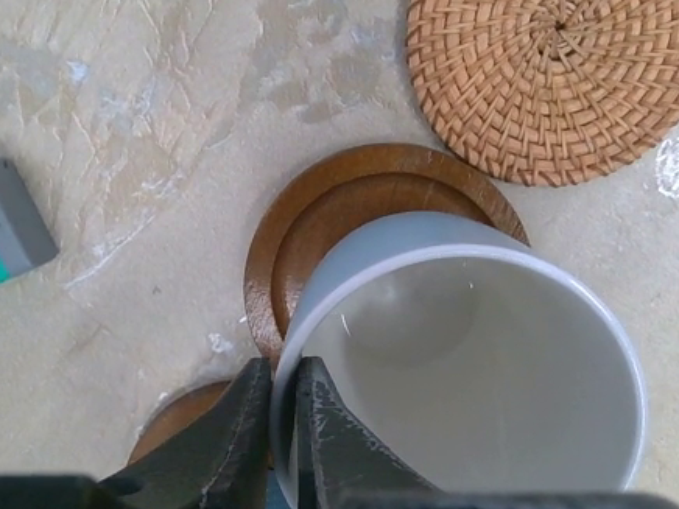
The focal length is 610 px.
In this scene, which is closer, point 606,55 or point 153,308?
point 606,55

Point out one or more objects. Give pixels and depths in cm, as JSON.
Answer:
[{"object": "dark coaster", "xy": [352, 195], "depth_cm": 22.2}, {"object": "woven coaster", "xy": [562, 31], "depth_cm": 21.4}]

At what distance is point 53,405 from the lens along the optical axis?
9.92 inches

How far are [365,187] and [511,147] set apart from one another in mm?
55

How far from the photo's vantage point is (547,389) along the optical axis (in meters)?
0.173

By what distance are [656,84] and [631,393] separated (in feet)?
0.426

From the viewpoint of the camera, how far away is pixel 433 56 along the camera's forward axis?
0.215m

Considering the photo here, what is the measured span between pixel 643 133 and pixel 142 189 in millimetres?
186

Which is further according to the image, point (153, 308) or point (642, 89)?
point (153, 308)

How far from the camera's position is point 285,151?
0.228 m

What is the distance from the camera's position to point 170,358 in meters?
0.247

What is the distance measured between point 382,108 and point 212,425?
0.511 ft

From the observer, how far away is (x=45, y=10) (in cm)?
21.8

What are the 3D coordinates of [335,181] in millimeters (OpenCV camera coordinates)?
(-2, -26, 220)

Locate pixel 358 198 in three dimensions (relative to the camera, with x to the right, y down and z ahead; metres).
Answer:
(0.007, -0.020, 0.223)

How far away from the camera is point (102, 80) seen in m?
0.223

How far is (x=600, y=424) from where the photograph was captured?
0.491 ft
